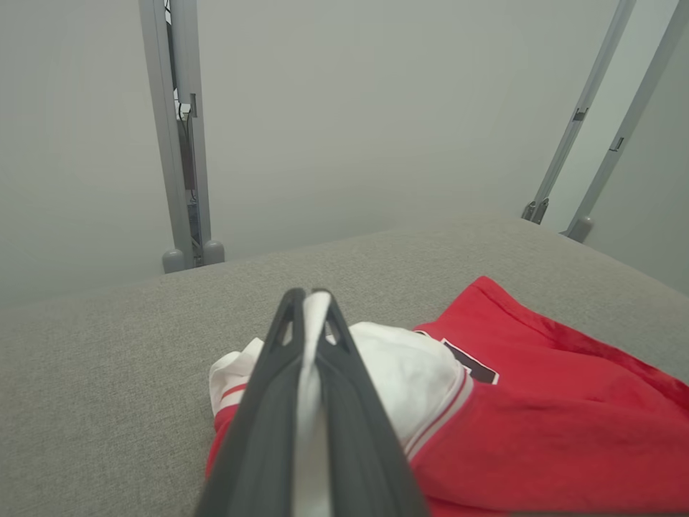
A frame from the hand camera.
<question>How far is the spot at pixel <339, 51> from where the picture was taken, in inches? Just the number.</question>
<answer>23.8</answer>
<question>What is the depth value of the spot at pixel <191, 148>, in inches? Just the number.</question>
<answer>22.3</answer>
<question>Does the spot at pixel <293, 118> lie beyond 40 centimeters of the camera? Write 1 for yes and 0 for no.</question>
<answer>1</answer>
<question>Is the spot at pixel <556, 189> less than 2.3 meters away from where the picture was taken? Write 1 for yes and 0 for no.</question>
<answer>1</answer>
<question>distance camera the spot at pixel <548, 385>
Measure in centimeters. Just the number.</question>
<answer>25.6</answer>
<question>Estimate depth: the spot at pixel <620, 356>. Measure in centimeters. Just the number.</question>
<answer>30.7</answer>
